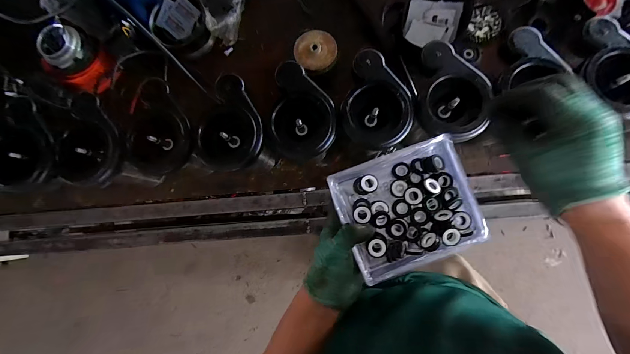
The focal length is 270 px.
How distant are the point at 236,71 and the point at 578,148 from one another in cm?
67.4

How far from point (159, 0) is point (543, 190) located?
2.692ft

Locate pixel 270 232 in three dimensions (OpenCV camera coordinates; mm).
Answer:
(-100, 126, 621)

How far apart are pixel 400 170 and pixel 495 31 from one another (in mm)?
505

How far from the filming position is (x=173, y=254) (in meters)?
1.461

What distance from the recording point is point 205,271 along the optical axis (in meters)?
1.510

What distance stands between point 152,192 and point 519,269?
150.1 cm

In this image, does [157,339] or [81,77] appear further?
[157,339]

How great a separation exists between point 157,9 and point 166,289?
1.373 m

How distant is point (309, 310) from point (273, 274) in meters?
1.080

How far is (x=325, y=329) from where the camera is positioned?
1.119 ft

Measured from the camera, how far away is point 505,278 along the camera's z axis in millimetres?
1298

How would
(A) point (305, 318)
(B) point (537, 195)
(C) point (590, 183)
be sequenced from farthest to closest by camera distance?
(A) point (305, 318), (B) point (537, 195), (C) point (590, 183)

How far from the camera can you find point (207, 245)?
1501mm

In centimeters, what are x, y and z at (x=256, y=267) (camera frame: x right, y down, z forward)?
(-29.7, 45.9, 139.3)

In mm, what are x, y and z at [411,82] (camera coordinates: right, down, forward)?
(221, -217, 628)

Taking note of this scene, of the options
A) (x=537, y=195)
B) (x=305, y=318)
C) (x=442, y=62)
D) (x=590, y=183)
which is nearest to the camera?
(x=590, y=183)

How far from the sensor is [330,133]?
0.457m

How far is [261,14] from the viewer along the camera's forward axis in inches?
27.44

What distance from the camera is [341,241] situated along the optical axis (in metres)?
0.329

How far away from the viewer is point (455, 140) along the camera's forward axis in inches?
17.47

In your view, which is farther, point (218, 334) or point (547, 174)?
point (218, 334)

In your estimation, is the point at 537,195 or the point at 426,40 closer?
the point at 537,195
